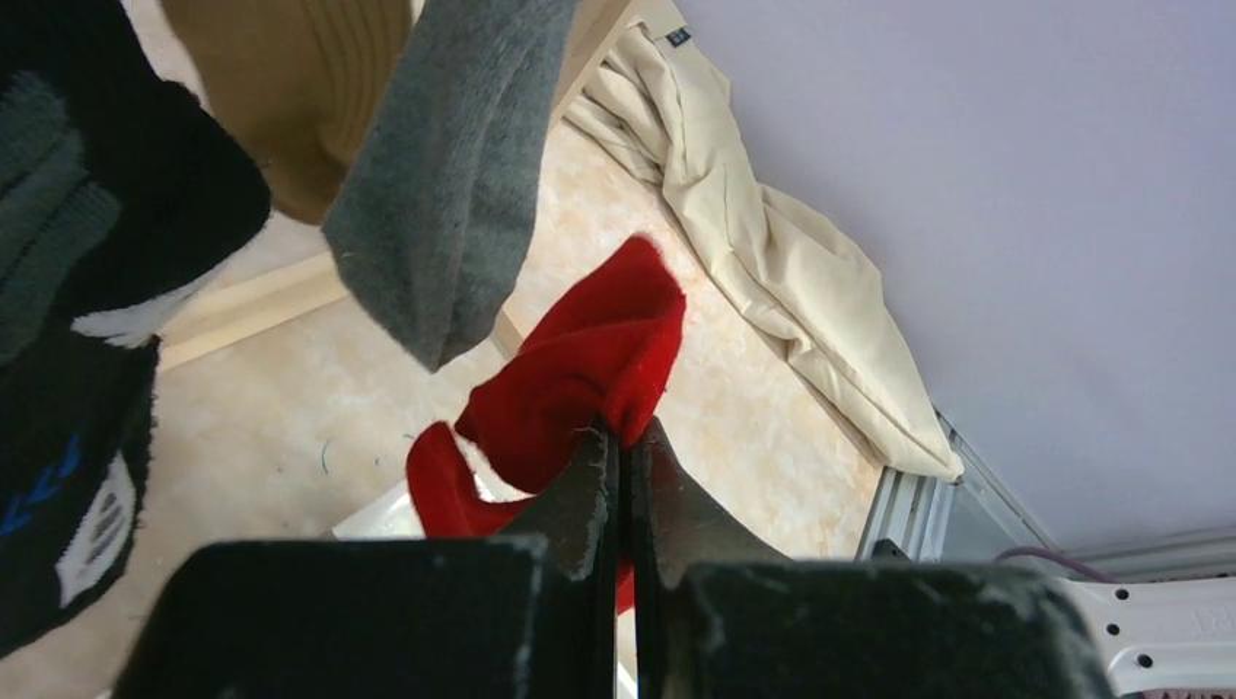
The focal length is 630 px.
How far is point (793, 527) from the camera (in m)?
0.53
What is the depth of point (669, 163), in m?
0.57
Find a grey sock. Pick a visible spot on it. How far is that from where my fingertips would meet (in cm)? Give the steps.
Where the fingertips would meet: pixel (628, 431), depth: about 14.9 cm
Grey sock: pixel (452, 191), depth: about 13.9 cm
Forward = object depth - fingertip depth = 13.9 - 14.9 = -1.0 cm
Right of the fingertips: about -3.9 cm
Down from the fingertips: about -5.4 cm
Distance = sqrt(forward^2 + right^2 + down^2) = sqrt((-1.0)^2 + (-3.9)^2 + (-5.4)^2) = 6.7 cm
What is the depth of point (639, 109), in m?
0.56
